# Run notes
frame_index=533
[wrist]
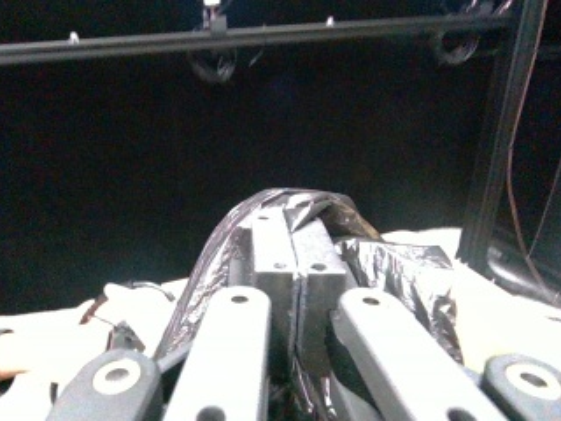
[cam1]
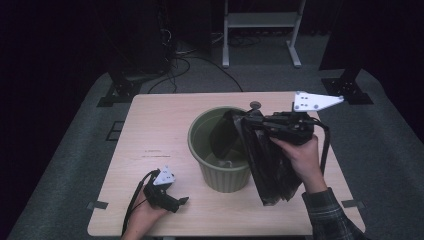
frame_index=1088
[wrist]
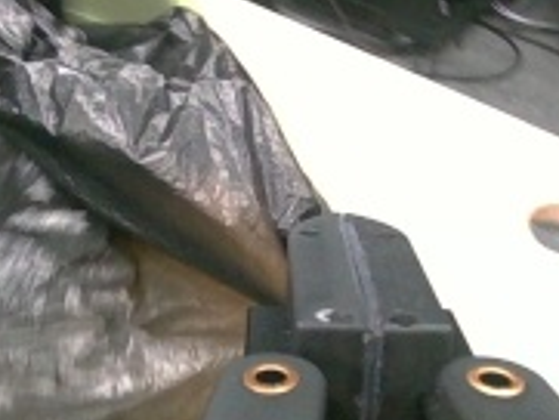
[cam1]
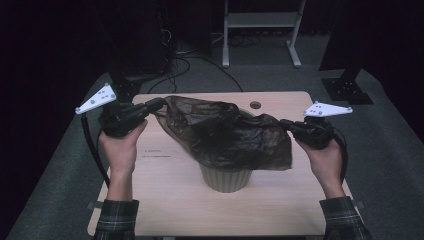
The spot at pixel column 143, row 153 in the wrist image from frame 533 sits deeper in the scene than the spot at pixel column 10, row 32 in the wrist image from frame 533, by 0.23 metres.
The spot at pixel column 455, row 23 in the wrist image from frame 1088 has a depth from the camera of 1.82 metres.
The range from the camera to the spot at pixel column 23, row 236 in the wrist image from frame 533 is 1.10 metres.
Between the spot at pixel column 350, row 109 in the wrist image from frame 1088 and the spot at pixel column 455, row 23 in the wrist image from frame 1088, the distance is 1.46 metres.
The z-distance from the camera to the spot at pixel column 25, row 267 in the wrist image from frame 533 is 1.14 metres.
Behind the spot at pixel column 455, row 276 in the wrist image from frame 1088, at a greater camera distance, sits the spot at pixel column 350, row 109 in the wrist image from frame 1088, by 0.11 metres.
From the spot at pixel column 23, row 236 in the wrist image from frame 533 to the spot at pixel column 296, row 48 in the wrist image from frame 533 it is 1.01 metres.
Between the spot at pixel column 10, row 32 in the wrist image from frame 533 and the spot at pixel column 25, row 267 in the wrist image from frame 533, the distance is 0.69 metres.
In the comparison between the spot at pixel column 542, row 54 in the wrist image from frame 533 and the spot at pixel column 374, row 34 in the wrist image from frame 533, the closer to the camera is the spot at pixel column 374, row 34 in the wrist image from frame 533.
